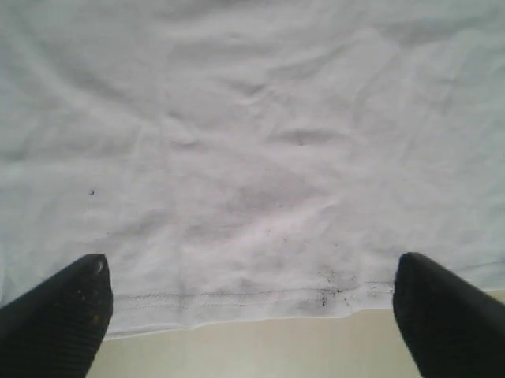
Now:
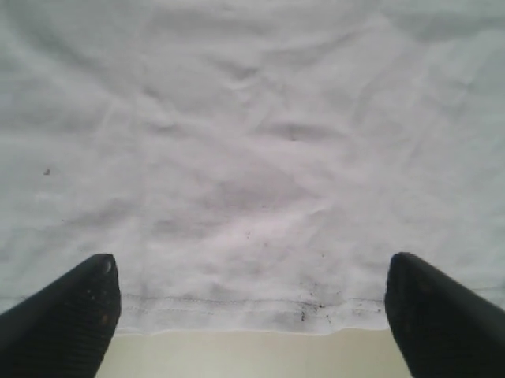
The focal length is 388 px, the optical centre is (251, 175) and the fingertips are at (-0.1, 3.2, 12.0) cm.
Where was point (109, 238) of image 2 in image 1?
[148, 245]
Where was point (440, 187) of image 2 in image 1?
[437, 176]
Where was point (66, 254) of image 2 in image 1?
[113, 262]
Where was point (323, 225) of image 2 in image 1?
[334, 218]
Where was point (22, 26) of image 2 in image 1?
[61, 67]
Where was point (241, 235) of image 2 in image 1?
[263, 233]
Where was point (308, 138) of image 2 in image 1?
[314, 142]
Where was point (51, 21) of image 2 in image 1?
[85, 61]
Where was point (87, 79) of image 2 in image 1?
[120, 108]
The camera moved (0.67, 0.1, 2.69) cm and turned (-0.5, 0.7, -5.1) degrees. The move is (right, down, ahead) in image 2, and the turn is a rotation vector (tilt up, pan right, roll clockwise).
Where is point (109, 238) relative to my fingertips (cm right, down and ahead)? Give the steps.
In image 1: (148, 245)
Lens distortion: small
With the camera's turn undone = (148, 245) rotated by (0.5, -0.7, 5.1) degrees = (137, 232)
Disparity in x = 137 − 109 = 28 px
Pixels from centre = 137 − 251 = -114 px
Depth = (focal length × move right − pixels from centre × move ahead) ÷ disparity = (388 × 0.67 − (-114) × 2.69) ÷ 28 = (259.96 − (-306.66)) ÷ 28 = 566.62 ÷ 28 = 20.2 cm
Right of the camera = (x − centre x) × depth ÷ focal length = (109 − 251) × 20.2 ÷ 388 = -7.4 cm
Down from the camera = (y − centre y) × depth ÷ focal length = (238 − 175) × 20.2 ÷ 388 = 3.3 cm
From the fingertips = (right, down, depth) − fingertips = (-7.4, 3.3, 20.2) − (-0.1, 3.2, 12.0) = (-7.3, 0.1, 8.2) cm
Between the fingers? no
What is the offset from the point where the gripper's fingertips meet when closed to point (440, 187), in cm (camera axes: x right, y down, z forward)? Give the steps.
In image 1: (437, 176)
Lens distortion: small
With the camera's turn undone = (437, 176) rotated by (0.5, -0.7, 5.1) degrees = (431, 189)
Disparity in x = 431 − 440 = -9 px, too small to triangulate
Estimated depth ≈ 23.0 cm
Right of the camera = (x − centre x) × depth ÷ focal length = (440 − 251) × 23.0 ÷ 388 = 11.2 cm
Down from the camera = (y − centre y) × depth ÷ focal length = (187 − 175) × 23.0 ÷ 388 = 0.7 cm
From the fingertips = (right, down, depth) − fingertips = (11.2, 0.7, 23.0) − (-0.1, 3.2, 12.0) = (11.3, -2.5, 11.0) cm
Between the fingers? no
